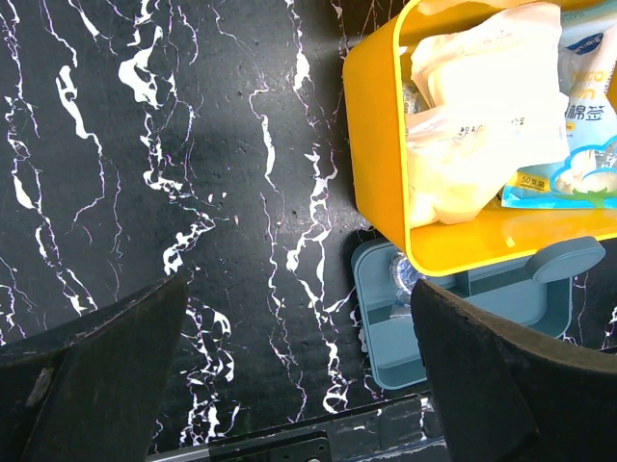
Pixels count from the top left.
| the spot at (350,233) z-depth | 349 millimetres |
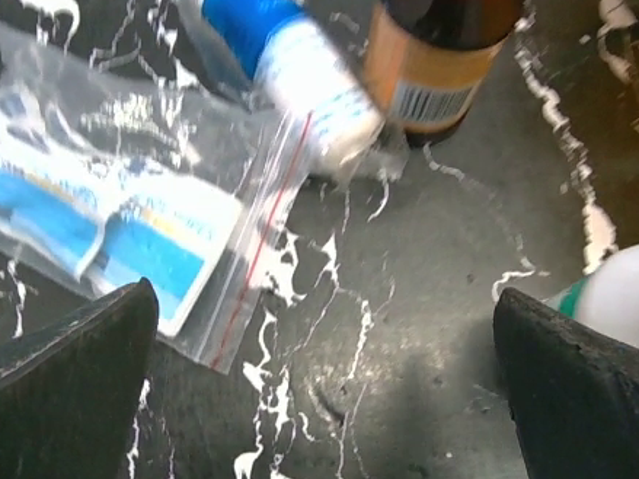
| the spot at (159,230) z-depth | 185 millimetres |
